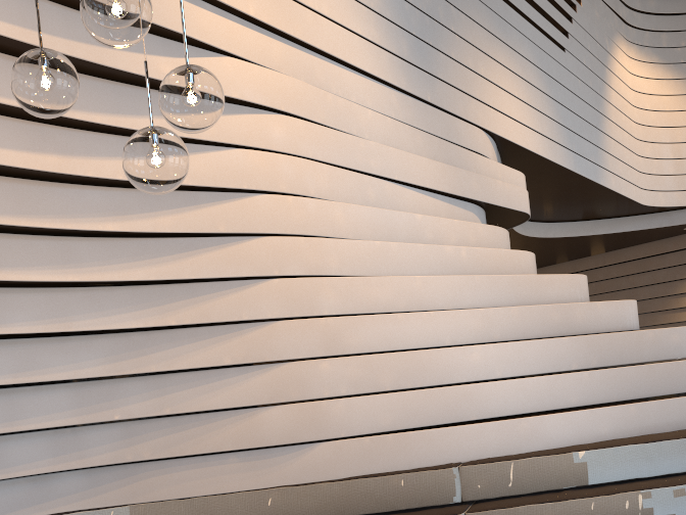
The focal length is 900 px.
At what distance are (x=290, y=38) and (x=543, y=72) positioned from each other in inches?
149

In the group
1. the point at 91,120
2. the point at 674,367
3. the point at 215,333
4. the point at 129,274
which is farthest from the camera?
the point at 674,367

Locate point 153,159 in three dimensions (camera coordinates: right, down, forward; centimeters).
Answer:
(-46, -24, 223)

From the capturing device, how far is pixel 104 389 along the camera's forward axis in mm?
3568

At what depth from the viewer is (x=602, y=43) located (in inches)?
370

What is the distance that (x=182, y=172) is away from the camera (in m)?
2.28

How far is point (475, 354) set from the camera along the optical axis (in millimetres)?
4293

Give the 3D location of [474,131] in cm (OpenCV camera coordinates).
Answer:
(84, -79, 602)

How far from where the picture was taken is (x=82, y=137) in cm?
331

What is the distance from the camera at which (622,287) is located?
1275 cm

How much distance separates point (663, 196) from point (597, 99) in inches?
82.3

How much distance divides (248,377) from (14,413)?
0.96 m

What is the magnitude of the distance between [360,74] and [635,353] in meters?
2.03

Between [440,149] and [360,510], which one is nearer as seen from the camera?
[360,510]

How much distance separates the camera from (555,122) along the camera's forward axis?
7635 mm

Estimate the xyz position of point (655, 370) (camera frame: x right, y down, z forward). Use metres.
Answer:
(1.62, 0.59, 4.72)

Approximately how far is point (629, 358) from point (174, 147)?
325cm

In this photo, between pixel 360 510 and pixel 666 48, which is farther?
pixel 666 48

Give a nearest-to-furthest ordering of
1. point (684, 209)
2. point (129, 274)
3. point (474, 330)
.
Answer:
point (129, 274) < point (474, 330) < point (684, 209)

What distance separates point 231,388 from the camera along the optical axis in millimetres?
3740

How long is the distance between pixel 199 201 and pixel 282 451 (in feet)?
3.62

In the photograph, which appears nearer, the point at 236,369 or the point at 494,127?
the point at 236,369

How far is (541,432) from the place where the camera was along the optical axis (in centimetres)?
420
